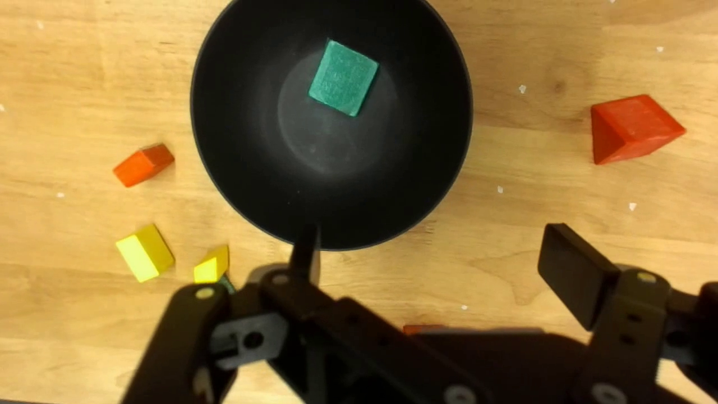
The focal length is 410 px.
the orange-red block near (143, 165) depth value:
11.5 inches.
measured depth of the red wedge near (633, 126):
11.0 inches.
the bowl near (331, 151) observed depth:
12.4 inches.
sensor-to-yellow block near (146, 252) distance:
12.6 inches.
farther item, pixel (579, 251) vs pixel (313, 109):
Pixel (313, 109).
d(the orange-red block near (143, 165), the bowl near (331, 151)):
5.3 inches.
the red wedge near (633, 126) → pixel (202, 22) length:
12.2 inches.
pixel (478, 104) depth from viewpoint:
12.1 inches.
